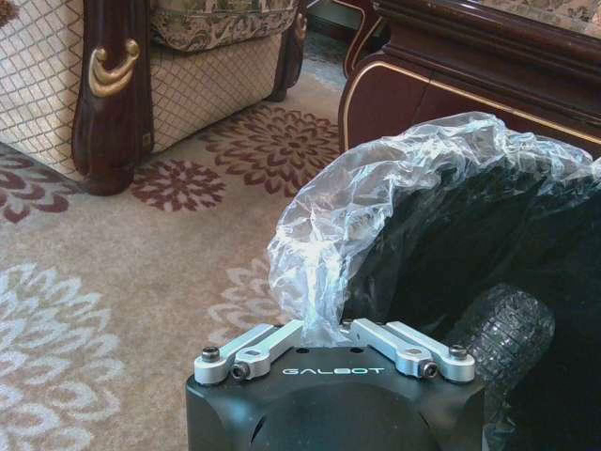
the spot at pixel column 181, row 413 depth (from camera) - 516mm
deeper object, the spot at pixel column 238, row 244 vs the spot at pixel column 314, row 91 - The spot at pixel column 314, row 91
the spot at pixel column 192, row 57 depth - 858mm
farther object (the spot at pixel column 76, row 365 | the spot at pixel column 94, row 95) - The spot at pixel column 94, row 95
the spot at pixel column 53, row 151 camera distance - 687mm
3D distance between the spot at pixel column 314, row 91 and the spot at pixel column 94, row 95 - 1117mm
